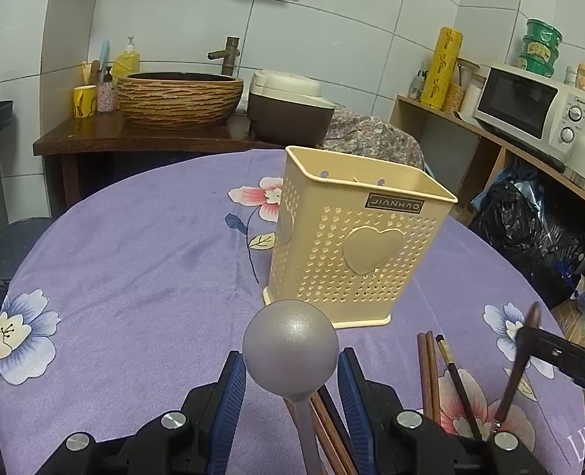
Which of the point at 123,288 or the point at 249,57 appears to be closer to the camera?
the point at 123,288

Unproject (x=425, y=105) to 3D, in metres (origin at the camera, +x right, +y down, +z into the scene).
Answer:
(0.520, -0.535, 1.161)

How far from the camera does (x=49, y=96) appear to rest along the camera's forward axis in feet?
2.261

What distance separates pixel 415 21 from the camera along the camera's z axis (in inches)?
44.86

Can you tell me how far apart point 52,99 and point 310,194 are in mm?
955

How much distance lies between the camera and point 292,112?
787 millimetres

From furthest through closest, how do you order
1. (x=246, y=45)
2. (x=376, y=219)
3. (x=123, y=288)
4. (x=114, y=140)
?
(x=246, y=45) > (x=114, y=140) > (x=123, y=288) > (x=376, y=219)

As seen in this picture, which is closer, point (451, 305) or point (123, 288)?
point (123, 288)

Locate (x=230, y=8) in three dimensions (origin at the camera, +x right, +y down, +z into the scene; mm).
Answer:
(-224, -852, 980)

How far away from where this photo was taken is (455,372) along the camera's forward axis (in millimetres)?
284

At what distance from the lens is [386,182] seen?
30.9 centimetres

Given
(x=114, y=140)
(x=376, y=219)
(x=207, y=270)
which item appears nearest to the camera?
(x=376, y=219)

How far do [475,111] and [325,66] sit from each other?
0.602 meters

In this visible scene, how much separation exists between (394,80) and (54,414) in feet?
4.984

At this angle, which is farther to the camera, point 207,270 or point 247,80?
point 247,80

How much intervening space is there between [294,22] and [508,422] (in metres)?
1.323

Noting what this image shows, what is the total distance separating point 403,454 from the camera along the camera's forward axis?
0.208 ft

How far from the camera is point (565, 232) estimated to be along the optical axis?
65.2 cm

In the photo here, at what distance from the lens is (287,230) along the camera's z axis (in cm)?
26.3

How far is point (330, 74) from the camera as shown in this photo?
3.992ft

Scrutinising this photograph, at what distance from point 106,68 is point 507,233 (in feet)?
4.542

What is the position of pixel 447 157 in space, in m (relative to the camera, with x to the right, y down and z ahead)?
(0.662, -0.360, 1.280)

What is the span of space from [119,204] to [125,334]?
0.242m
